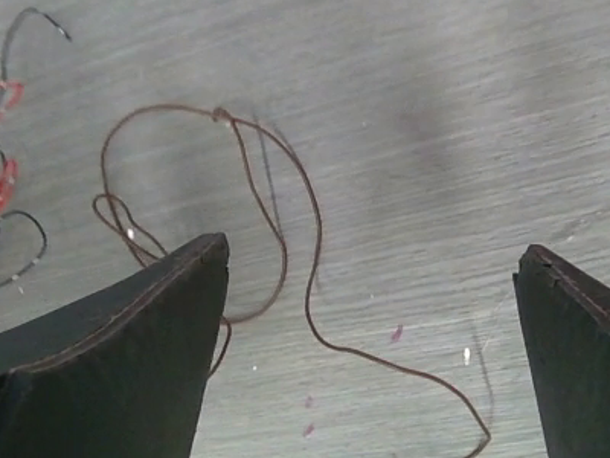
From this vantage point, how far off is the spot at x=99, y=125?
12.8in

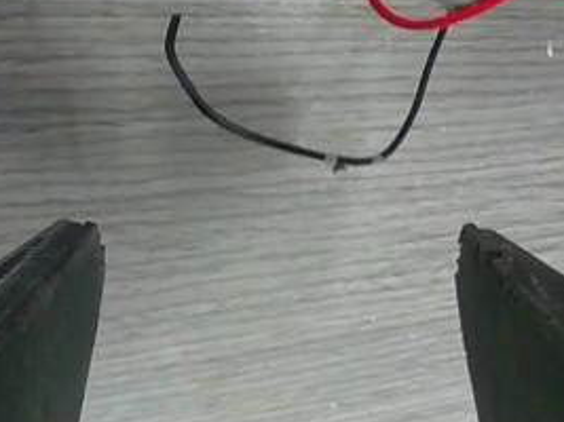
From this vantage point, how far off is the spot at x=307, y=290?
7.6in

